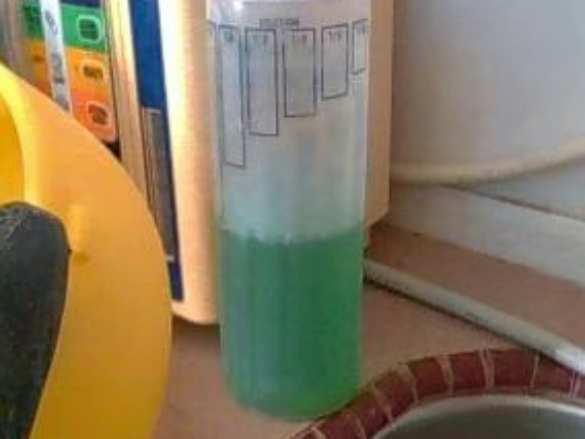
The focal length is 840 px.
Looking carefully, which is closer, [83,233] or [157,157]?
[83,233]

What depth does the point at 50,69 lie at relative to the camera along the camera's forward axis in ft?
1.24

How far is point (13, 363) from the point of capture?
0.08 metres

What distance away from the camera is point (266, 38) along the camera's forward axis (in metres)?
0.28

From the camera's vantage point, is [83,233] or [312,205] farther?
[312,205]

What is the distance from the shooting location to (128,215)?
0.475ft

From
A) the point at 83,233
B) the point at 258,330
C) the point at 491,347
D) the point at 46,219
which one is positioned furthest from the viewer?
the point at 491,347

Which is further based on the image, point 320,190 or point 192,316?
point 192,316

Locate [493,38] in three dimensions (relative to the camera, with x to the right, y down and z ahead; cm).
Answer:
(10.2, -9.3, 42.5)

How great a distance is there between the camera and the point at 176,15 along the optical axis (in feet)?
1.02

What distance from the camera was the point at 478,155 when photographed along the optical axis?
449mm

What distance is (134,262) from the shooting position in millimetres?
140

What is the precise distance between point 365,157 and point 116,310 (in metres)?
0.19

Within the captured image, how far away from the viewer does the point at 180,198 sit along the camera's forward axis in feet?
1.13

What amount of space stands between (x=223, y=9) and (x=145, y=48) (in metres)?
0.05

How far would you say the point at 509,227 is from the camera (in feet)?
1.48

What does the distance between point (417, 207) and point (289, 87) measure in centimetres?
21.6

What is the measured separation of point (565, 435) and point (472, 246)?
135mm

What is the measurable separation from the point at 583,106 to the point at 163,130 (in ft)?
0.68

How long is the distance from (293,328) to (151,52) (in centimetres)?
12.2

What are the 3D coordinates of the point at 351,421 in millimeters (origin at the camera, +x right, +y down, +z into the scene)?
(24, 82, 344)

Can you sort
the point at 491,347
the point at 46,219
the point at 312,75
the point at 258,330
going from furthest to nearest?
the point at 491,347 → the point at 258,330 → the point at 312,75 → the point at 46,219

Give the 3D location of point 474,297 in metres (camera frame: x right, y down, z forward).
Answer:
(0.091, 0.039, 0.426)
